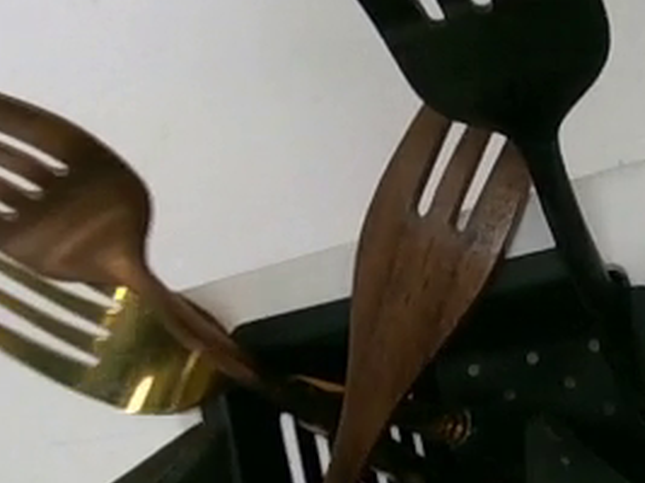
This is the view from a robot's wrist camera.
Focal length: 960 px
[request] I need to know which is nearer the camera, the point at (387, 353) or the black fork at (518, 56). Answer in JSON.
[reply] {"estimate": "black fork at (518, 56)"}
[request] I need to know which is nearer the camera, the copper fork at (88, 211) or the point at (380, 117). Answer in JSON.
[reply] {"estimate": "copper fork at (88, 211)"}
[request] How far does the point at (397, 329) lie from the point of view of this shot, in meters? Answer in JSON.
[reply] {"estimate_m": 0.155}
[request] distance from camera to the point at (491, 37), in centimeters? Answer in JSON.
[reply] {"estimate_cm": 11.7}
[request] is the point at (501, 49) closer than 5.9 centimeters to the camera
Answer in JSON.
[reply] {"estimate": false}
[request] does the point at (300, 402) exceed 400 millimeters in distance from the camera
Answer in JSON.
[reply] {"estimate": false}
